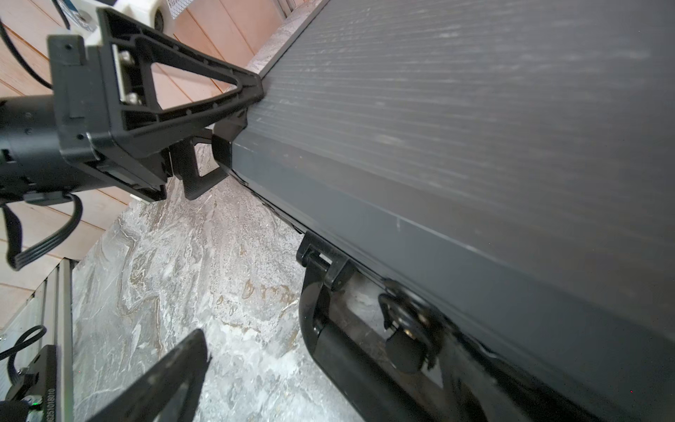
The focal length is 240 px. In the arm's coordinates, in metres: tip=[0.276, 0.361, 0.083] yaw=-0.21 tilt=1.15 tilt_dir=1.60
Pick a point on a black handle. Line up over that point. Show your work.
Black handle: pixel (347, 358)
Spot straight below the gripper: (365, 356)
Error right in the picture ≈ -0.010 m
Error up in the picture ≈ -0.001 m
Picture right, in the arm's axes = (cos(yaw), sin(yaw)) = (cos(-0.21), sin(-0.21)) = (0.978, -0.208)
Picture up, in the arm's axes = (-sin(yaw), cos(yaw)) = (0.208, 0.978)
Move = error right × picture right + error up × picture up = -0.010 × (0.978, -0.208) + (-0.001) × (0.208, 0.978) = (-0.010, 0.001) m
Target = tip + move = (0.276, 0.361) + (-0.010, 0.001) = (0.266, 0.362) m
Length of the move = √((-0.010)² + 0.001²) = 0.010 m
Lined up already (within 0.02 m)? 0.010 < 0.02, so yes
